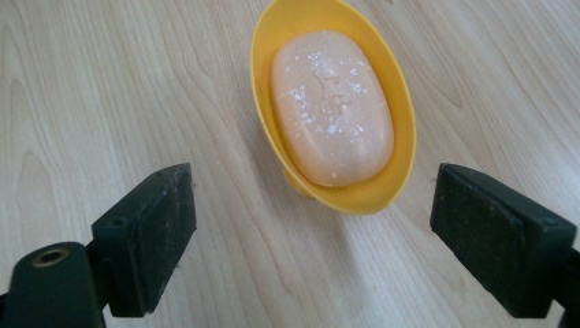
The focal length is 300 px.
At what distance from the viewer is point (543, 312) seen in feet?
0.216

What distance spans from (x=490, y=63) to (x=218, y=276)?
0.238 meters

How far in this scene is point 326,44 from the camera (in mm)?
160

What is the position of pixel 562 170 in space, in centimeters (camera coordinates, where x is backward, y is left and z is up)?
(-19.3, -17.8, -0.4)

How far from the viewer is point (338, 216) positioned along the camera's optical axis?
0.185 m

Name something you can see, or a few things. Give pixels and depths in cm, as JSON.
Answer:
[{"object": "shallow oval yellow plastic dish", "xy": [400, 119], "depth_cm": 15.1}, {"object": "pale wooden table", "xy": [103, 82], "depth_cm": 21.2}]

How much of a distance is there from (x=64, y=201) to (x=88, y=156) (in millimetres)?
32

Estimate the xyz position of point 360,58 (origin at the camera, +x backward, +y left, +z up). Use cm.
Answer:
(-15.7, -3.8, 5.6)

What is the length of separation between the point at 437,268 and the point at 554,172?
103 mm

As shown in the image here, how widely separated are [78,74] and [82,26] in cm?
4.2

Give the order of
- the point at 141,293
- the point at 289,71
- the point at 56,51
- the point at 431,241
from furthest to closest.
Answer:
the point at 56,51 > the point at 431,241 > the point at 289,71 > the point at 141,293

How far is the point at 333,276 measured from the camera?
0.175 metres

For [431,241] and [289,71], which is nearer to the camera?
[289,71]

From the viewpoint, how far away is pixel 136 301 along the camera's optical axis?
0.067 m

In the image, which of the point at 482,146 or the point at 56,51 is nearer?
the point at 482,146

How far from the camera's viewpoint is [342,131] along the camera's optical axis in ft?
0.477

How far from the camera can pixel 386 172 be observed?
0.149 m

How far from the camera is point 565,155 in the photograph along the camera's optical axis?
0.196 metres
